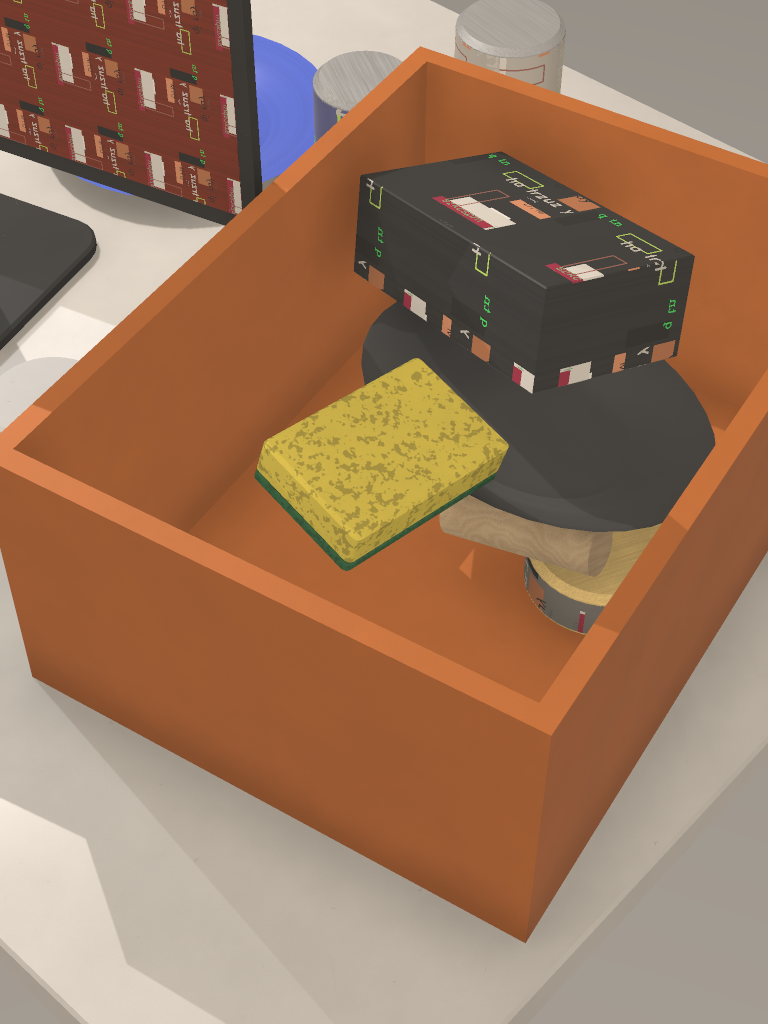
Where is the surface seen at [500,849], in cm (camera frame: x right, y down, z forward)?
(5.2, 15.1, 77.0)

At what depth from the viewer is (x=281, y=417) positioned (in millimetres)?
1034

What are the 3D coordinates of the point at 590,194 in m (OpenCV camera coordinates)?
(0.122, -0.187, 1.013)

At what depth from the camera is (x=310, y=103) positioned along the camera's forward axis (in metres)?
1.25

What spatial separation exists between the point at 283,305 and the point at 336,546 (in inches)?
8.35

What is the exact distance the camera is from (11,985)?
1578 mm

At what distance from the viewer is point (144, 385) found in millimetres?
879

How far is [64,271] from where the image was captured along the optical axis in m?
1.13

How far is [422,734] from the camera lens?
0.74 meters

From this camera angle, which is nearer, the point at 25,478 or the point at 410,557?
the point at 25,478

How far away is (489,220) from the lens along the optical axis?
93.1cm

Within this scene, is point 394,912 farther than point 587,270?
No

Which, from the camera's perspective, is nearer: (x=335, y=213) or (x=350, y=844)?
(x=350, y=844)

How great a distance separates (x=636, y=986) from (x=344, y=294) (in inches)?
32.30

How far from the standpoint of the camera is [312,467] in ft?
2.69

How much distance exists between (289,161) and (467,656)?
1.438ft

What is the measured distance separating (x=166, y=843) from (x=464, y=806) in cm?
17.2
